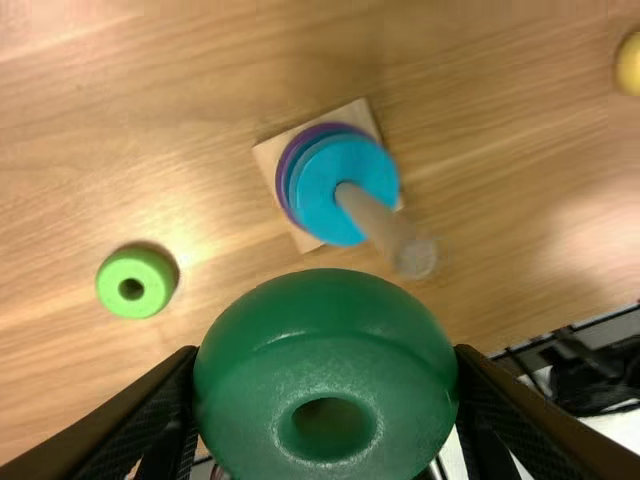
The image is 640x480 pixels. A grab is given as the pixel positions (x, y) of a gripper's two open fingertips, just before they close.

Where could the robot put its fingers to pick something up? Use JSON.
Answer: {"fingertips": [[347, 262], [414, 187]]}

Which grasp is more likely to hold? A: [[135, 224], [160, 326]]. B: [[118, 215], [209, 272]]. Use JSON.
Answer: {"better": "A", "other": "misses"}

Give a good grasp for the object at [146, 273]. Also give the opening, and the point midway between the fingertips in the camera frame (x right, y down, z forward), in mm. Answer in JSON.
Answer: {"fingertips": [[93, 249], [182, 306]], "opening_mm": 75, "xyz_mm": [-138, 31, 292]}

